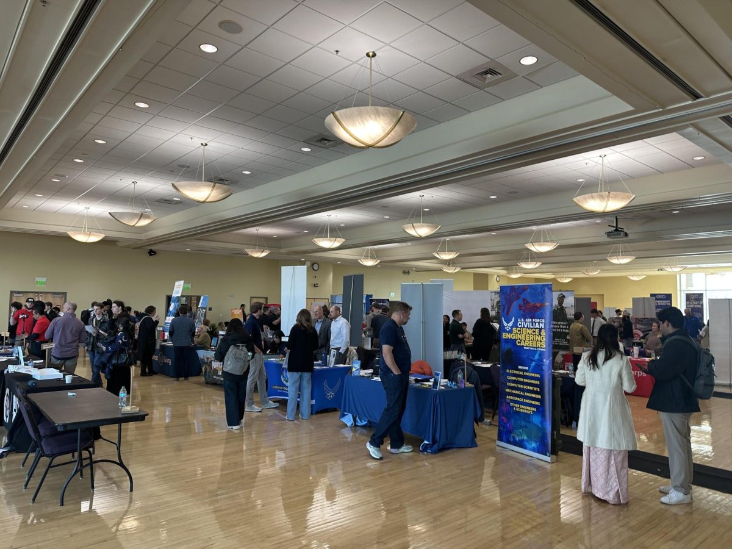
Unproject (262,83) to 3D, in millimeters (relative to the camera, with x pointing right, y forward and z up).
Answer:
(-1140, 5445, 2102)

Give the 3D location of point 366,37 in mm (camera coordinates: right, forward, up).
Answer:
(8, 4473, 2147)

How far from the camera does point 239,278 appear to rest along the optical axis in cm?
1938

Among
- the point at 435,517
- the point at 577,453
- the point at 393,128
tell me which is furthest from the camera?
the point at 577,453

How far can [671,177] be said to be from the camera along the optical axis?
8.48m

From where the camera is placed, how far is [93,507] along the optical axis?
381cm

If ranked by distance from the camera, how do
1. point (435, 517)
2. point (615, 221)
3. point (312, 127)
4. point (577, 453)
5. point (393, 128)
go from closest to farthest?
1. point (435, 517)
2. point (393, 128)
3. point (577, 453)
4. point (312, 127)
5. point (615, 221)

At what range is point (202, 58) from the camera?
192 inches

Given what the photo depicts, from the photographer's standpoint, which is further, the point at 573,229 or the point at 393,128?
the point at 573,229

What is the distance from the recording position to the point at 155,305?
17.0m

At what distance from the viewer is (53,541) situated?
3.24 m

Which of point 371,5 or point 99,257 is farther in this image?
point 99,257

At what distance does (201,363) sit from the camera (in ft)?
35.2

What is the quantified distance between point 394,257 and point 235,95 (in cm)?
1355

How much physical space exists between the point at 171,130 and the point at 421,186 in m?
3.74

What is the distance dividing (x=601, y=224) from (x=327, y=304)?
10874 mm

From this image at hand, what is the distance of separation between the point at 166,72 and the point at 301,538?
464 cm

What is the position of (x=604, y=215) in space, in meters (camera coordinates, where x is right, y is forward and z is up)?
(4.99, 10.35, 1.23)

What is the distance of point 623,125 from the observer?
5121 mm

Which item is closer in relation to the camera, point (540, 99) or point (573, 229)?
point (540, 99)

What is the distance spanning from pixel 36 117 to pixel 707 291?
1160 inches

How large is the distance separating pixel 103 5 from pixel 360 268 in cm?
2027

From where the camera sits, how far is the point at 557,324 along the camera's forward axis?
869 centimetres
